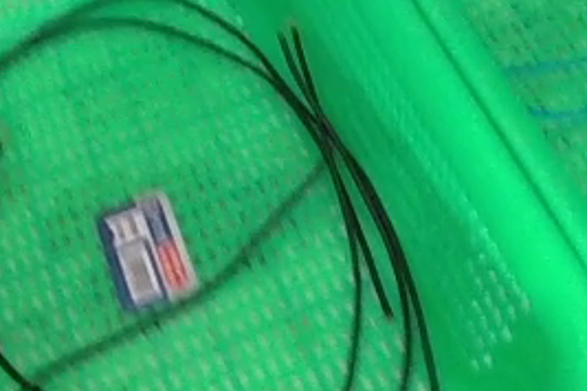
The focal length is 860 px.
At what distance from the camera does the label appear? approx. 394 mm
I'm about to grab the label. How wide is it? approx. 35 mm
